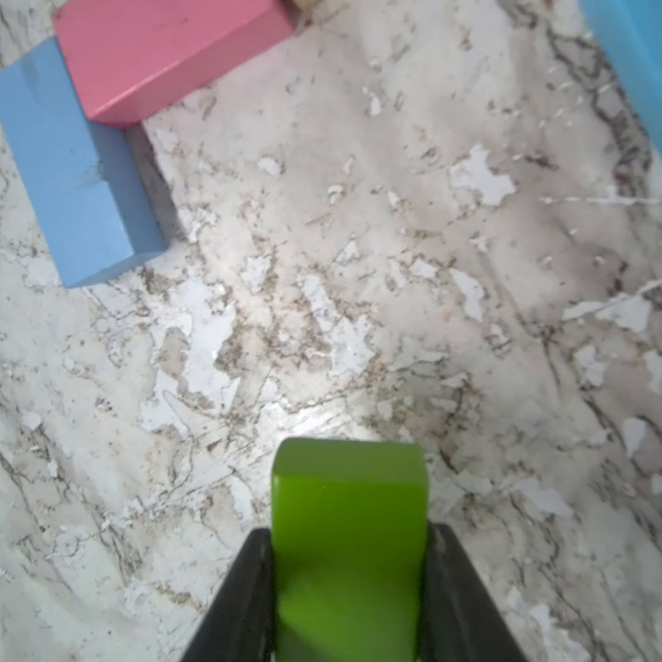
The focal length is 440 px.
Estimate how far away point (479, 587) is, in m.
0.076
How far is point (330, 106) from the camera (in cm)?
12.0
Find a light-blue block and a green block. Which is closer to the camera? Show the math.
Light-blue block: pixel (75, 165), depth ≈ 12.6 cm
Green block: pixel (350, 489), depth ≈ 8.1 cm
Compare the depths: 8.1 < 12.6
Closer to the camera: green block
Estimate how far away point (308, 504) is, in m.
0.081
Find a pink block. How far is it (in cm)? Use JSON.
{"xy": [188, 9], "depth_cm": 11.1}
